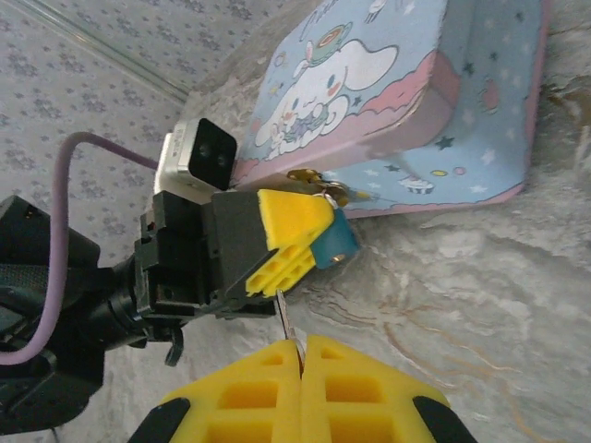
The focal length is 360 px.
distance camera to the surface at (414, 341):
18.9 cm
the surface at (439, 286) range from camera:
19.0 cm
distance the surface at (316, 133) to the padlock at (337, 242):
5.6 cm
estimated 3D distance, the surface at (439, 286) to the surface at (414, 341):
3.2 cm
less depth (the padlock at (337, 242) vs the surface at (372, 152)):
The surface at (372, 152)
